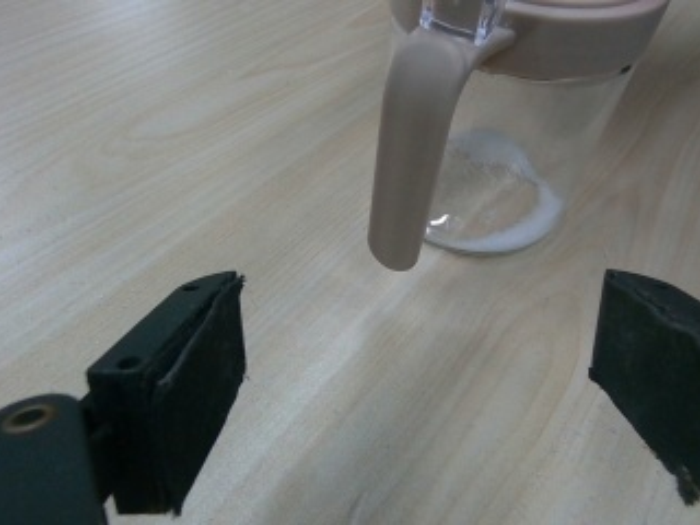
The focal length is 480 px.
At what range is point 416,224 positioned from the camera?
0.133m

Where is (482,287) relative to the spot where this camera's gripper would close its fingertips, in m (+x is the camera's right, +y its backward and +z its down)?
(0.032, -0.061, 0.002)

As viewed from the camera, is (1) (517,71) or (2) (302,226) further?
(2) (302,226)

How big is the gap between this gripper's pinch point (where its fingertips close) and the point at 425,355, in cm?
4.9

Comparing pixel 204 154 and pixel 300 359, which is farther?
pixel 204 154

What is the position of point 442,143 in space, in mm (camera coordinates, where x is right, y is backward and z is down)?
(23, -115, -29)

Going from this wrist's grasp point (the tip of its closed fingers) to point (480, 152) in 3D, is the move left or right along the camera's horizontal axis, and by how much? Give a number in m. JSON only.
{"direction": "right", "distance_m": 0.025}

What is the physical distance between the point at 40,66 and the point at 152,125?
0.086 m

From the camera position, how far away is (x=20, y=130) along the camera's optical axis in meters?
0.226

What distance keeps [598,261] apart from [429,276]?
0.069 meters

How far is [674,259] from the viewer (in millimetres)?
183

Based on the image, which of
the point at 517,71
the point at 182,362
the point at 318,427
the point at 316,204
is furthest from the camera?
the point at 316,204

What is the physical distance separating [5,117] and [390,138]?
209mm

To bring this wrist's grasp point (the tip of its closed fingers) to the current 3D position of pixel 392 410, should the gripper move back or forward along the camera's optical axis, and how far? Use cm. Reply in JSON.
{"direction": "forward", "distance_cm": 3.1}

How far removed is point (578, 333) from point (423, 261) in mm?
61

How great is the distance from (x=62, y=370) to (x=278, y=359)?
6.6cm

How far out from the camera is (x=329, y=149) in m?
0.222

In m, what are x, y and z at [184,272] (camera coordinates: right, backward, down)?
(-0.060, -0.177, 0.004)

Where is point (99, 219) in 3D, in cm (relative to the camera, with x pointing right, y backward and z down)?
(-9.8, -19.2, -1.7)

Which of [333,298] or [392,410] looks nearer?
[392,410]

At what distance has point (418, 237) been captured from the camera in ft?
0.451

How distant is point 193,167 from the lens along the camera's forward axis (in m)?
0.212

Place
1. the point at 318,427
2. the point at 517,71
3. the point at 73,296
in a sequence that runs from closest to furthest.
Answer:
the point at 517,71
the point at 318,427
the point at 73,296

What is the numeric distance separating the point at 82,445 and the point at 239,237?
0.133 meters

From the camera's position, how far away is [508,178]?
0.522ft

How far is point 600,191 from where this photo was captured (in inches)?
8.17

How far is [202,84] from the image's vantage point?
0.832 feet
